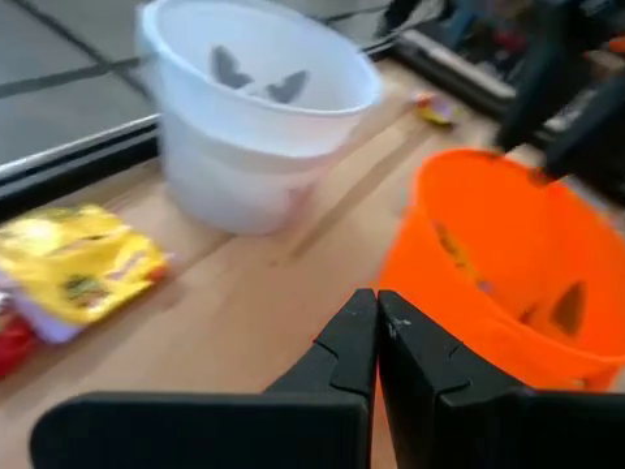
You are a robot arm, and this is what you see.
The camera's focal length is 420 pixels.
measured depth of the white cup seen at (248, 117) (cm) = 22.4
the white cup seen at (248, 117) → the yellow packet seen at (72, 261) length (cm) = 12.6
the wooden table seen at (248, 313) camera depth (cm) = 26.7
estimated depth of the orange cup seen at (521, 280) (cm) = 29.0
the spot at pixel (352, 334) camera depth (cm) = 7.6
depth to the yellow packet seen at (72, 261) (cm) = 24.1
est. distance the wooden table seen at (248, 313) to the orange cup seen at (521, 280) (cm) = 19.1
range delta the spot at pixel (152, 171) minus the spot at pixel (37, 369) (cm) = 11.6
